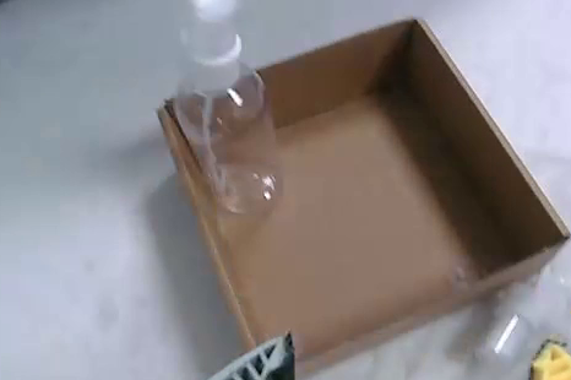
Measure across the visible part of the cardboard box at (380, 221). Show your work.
True size ~ 15.6 cm
Edges: (316, 50), (418, 322)
Size in pixels = sqrt((418 - 316)**2 + (322 - 50)**2) = 290 px
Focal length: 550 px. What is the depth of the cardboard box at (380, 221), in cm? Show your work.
Distance from the camera = focal length * true size / size in pixels = 550 * 15.6 / 290 = 29.6 cm
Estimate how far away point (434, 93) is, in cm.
31.7
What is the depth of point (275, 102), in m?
0.318
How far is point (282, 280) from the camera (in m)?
0.299
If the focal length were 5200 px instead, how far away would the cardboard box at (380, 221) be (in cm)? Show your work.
Distance from the camera = focal length * true size / size in pixels = 5200 * 15.6 / 290 = 279.7 cm
